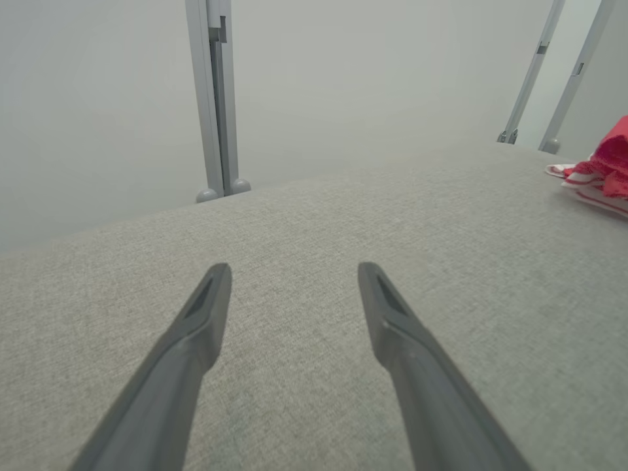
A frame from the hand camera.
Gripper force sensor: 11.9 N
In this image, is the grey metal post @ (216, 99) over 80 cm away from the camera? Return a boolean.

False

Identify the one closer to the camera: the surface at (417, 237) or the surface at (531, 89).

The surface at (417, 237)

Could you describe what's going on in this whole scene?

A gripper's two fingers hover over a wide, mostly empty surface. Pale panels with metal posts stand along the far side, and a bunched-up piece of fabric sits at the right edge.

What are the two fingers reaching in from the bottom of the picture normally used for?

They are normally used for gripping and picking up objects.

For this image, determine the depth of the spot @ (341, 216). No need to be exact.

About 26 cm

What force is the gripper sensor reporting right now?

The gripper force sensor reads 11.9 N.

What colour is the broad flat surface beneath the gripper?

It is a speckled grey.

